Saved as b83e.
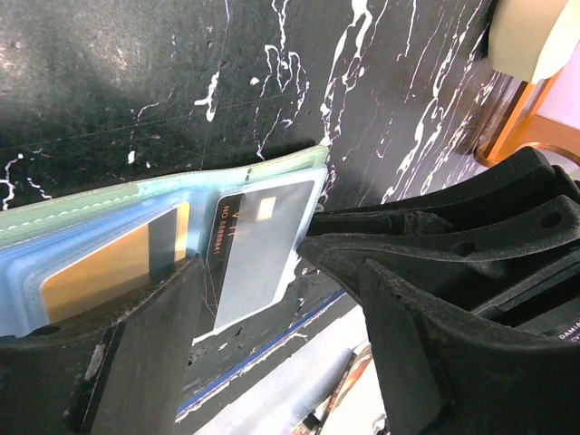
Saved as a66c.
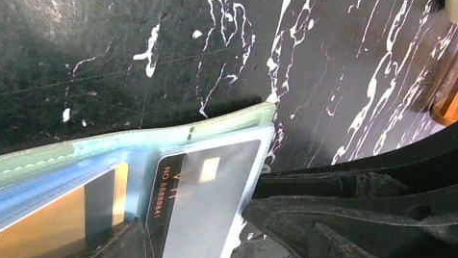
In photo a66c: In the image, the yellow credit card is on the left.
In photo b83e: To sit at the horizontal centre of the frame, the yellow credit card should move right.
